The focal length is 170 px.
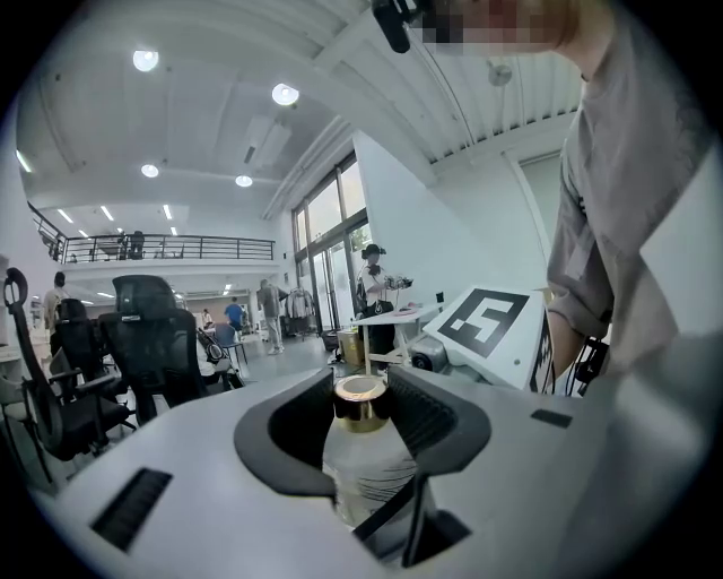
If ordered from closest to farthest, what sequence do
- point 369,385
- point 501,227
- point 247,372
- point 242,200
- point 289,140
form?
point 369,385
point 501,227
point 247,372
point 289,140
point 242,200

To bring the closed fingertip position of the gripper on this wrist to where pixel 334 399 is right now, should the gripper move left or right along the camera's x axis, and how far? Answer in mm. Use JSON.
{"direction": "left", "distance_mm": 23}

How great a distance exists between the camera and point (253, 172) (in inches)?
154.53

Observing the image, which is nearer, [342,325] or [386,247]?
[386,247]

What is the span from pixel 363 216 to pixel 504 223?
2515 mm

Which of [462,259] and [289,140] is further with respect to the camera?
[289,140]

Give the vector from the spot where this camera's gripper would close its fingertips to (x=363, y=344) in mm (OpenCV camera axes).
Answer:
(11, 748, 2255)

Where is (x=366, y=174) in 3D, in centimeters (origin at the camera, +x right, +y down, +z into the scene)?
(8.8, -213.9, 286.4)

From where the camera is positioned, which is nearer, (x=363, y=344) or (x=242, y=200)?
(x=363, y=344)

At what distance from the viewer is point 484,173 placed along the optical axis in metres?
1.60

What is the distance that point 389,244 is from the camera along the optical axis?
2.67 meters

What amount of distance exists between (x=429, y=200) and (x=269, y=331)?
12.735 ft

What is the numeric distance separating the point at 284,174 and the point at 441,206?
478.4 centimetres

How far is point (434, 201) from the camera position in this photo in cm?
211.1

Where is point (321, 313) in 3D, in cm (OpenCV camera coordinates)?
(-114.5, 72.3, 471.9)

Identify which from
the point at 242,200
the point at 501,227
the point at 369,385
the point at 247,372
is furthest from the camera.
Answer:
the point at 242,200

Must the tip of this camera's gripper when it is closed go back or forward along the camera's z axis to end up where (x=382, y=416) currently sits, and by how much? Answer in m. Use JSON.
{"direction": "back", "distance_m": 0.025}

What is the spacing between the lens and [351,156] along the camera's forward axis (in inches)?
137.77

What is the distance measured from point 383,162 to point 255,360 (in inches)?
171.89

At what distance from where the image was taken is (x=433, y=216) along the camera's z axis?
2.15 m

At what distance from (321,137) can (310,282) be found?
12.391ft

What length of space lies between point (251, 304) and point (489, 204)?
251.41 inches

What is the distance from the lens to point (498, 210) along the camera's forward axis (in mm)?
1580

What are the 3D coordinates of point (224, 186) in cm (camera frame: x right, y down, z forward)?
(-418.0, -311.3, 388.2)

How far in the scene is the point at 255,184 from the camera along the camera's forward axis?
14.190ft

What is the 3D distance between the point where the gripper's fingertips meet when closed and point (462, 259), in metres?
2.26

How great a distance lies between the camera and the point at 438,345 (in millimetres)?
111
